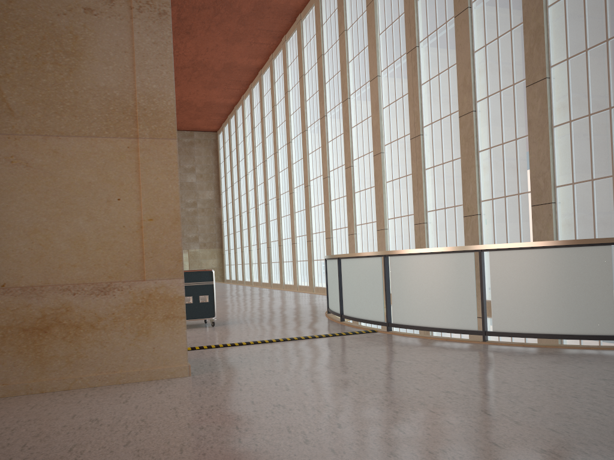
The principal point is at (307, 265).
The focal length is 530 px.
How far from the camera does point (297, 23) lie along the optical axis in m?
34.0

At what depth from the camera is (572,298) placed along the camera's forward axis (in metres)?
8.71

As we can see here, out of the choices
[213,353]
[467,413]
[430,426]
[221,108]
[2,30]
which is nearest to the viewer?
[430,426]

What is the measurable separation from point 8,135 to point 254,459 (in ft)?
18.5

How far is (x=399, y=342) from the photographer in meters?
10.1

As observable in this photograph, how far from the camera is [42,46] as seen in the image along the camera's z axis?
24.0 ft

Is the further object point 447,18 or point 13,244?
point 447,18

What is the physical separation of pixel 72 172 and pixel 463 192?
1426cm

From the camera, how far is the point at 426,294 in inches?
415

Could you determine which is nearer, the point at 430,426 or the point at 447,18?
the point at 430,426

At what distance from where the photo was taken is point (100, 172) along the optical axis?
24.7ft

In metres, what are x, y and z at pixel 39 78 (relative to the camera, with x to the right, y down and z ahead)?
(-3.68, -2.56, 7.29)

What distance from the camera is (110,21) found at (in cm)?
760

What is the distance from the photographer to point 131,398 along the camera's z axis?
22.0ft

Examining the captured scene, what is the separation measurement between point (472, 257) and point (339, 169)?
20.2 m

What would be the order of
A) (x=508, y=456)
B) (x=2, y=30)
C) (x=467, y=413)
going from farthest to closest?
(x=2, y=30) > (x=467, y=413) > (x=508, y=456)

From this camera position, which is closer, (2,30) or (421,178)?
(2,30)

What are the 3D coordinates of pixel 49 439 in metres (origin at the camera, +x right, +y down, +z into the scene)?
(-2.50, 1.70, 5.16)

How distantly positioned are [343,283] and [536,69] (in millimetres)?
8402

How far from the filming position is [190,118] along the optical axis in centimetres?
5585

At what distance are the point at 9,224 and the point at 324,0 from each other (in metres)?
27.5

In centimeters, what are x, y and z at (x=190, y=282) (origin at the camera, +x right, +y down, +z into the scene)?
(-307, 46, 1396)

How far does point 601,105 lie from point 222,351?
11179mm
